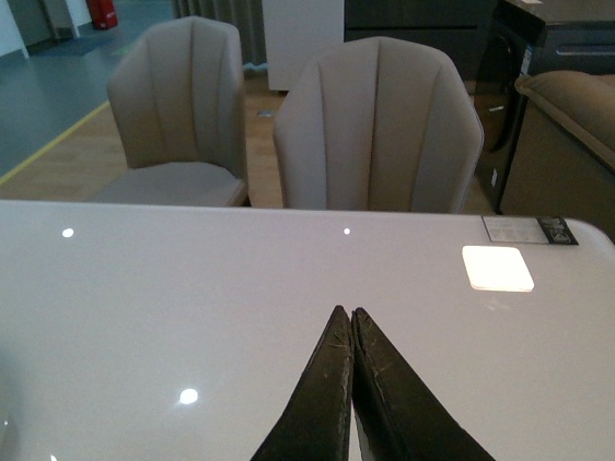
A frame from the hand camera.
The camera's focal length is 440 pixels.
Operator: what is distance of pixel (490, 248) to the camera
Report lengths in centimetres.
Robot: 70.6 cm from the camera.
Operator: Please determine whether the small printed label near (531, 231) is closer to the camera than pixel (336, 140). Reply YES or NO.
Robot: YES.
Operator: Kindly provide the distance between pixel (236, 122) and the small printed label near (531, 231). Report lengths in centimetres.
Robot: Looks like 88.8 cm.
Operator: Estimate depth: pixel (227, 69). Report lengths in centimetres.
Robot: The depth is 122.8 cm.
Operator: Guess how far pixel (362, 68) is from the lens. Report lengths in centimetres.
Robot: Its depth is about 98.0 cm.
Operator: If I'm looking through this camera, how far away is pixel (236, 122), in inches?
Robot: Roughly 51.7 in.
